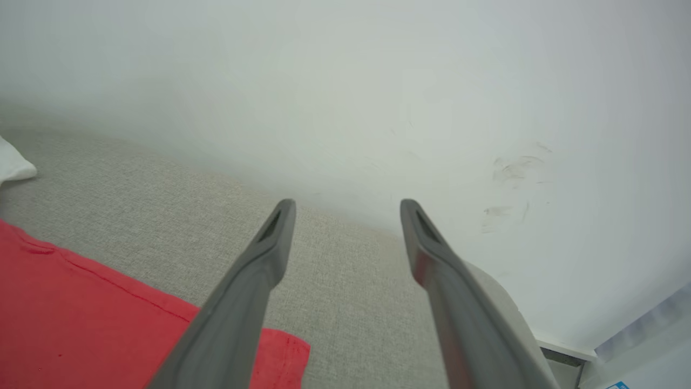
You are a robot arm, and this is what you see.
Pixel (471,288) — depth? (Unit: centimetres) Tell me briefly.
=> Roughly 6.8 cm.
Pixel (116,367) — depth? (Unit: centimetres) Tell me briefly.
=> Roughly 15.0 cm.
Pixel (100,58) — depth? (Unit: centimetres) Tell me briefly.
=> Roughly 48.4 cm.
